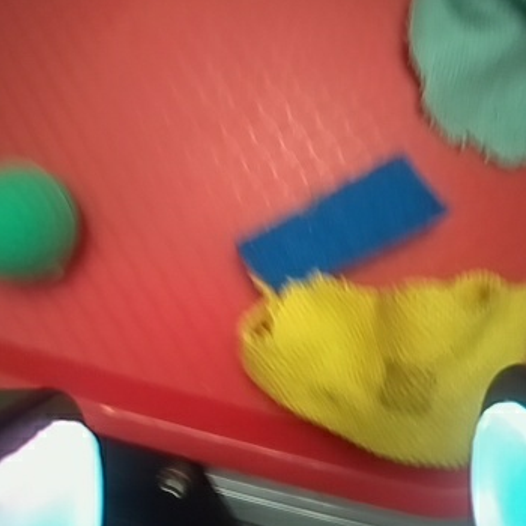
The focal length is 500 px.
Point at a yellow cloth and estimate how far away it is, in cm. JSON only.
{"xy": [392, 367], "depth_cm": 14.3}
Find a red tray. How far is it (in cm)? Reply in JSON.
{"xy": [175, 38], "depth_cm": 19.7}
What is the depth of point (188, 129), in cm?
19.3
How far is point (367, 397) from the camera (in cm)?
15.0
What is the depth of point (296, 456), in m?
0.169
